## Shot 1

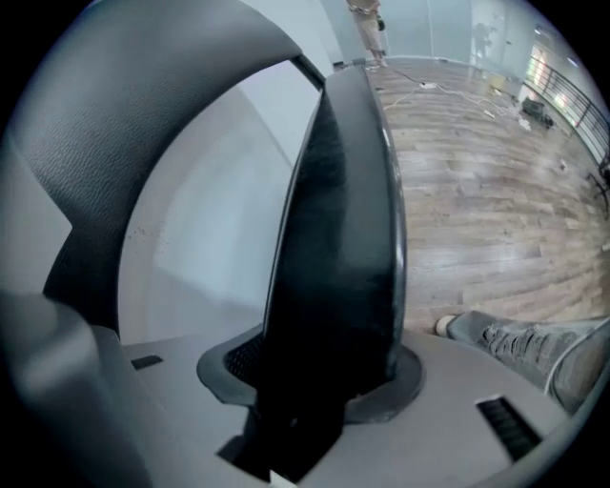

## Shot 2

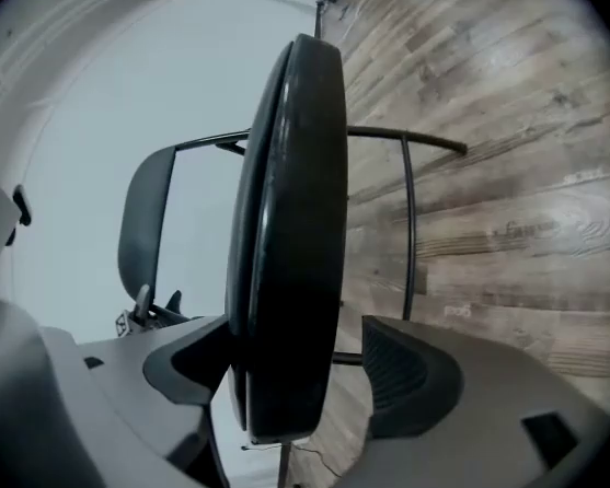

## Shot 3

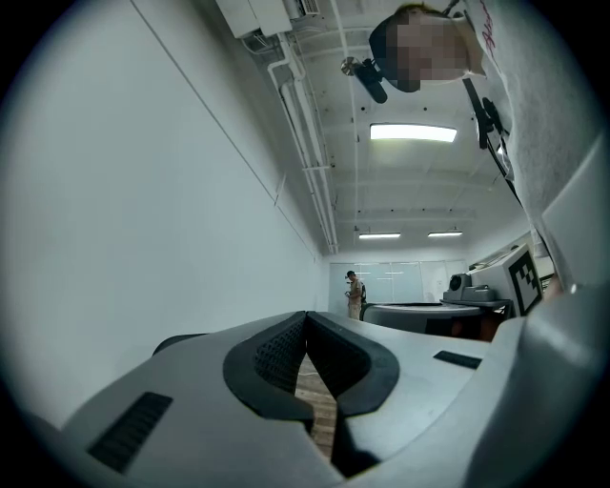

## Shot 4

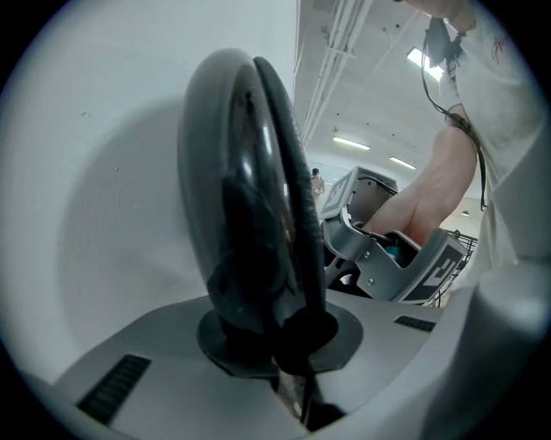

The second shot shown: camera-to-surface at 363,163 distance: 0.56 meters
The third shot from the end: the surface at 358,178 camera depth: 0.58 meters
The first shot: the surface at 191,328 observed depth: 0.13 meters
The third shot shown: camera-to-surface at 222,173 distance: 0.91 meters
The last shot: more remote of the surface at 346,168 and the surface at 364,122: the surface at 346,168
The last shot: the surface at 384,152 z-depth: 3.40 meters
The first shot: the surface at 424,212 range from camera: 0.60 meters
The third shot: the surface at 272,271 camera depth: 1.59 meters
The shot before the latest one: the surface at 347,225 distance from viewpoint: 4.63 meters
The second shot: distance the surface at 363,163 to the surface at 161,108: 1.10 meters
